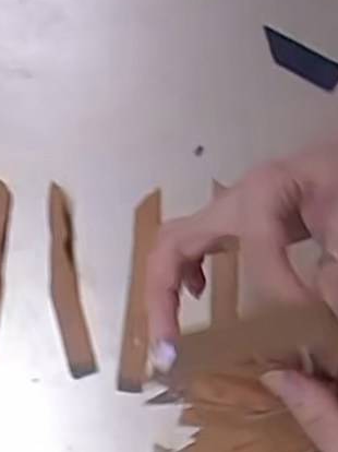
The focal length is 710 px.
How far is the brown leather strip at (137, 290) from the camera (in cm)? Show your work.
Endpoints: (149, 192), (130, 393)
Physical size ≈ 12.7 cm
Apparent size = √((149 − 130)² + (393 − 192)²) = 202 px
Depth = focal length × physical size ÷ apparent size = 710 × 12.7 ÷ 202 = 44.6 cm
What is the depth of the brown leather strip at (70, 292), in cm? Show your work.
Endpoints: (50, 185), (82, 378)
Physical size ≈ 12.2 cm
Apparent size = √((82 − 50)² + (378 − 185)²) = 196 px
Depth = focal length × physical size ÷ apparent size = 710 × 12.2 ÷ 196 = 44.2 cm
